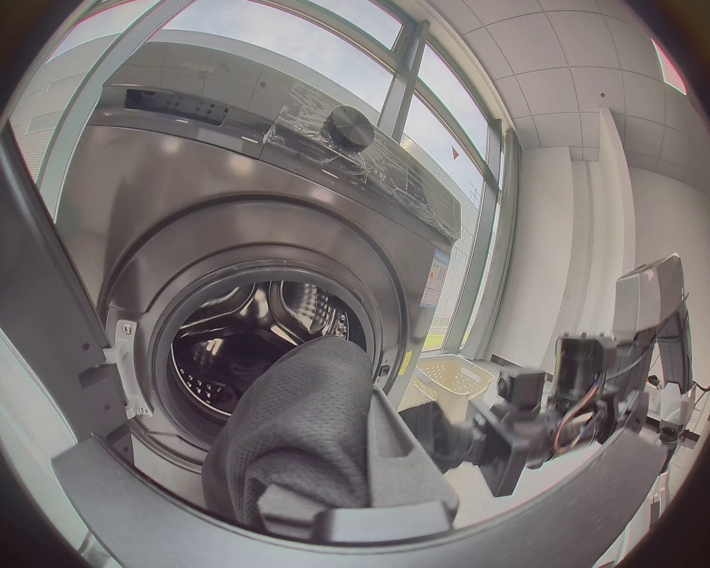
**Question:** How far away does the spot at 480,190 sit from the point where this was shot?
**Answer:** 1638 mm

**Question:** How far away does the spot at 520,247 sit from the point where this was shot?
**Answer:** 1609 mm

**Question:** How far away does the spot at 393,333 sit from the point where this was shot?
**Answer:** 339 mm

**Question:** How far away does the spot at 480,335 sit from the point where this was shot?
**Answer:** 1672 mm

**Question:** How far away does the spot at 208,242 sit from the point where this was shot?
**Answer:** 160 mm

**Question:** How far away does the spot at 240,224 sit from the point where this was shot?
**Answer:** 173 mm

